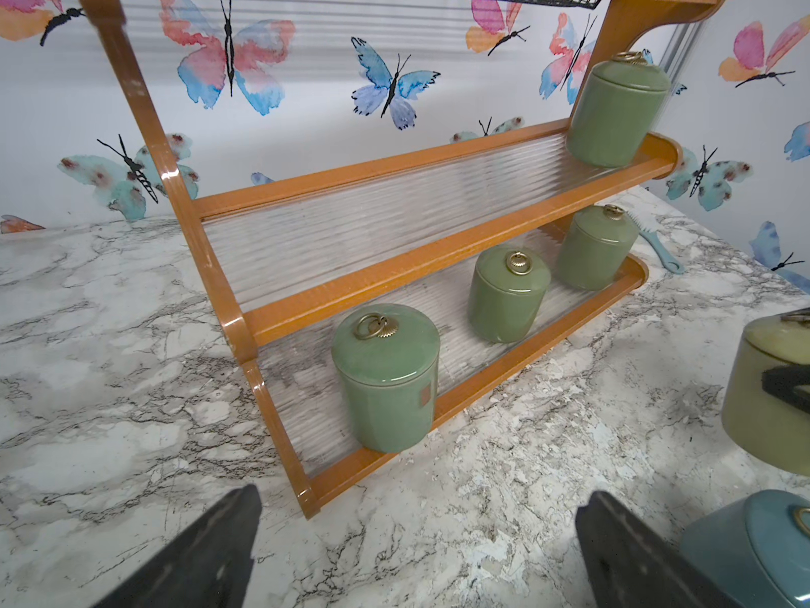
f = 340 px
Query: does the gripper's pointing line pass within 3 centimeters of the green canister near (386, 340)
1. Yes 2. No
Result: 2
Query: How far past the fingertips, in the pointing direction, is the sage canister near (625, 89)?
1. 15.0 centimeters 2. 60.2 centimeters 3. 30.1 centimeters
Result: 3
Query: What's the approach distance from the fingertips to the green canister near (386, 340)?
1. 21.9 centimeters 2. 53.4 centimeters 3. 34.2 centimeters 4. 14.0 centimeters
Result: 4
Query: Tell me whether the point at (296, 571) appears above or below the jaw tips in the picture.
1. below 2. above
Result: 1
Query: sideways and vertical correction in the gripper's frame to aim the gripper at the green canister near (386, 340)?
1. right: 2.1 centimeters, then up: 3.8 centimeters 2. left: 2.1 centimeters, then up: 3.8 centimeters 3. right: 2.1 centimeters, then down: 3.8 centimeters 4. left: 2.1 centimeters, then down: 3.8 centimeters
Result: 4
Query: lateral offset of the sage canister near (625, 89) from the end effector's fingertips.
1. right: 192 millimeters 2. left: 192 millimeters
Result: 1
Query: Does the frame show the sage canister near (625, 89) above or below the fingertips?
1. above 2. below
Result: 1
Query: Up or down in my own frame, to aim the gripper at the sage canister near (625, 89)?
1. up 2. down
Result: 1
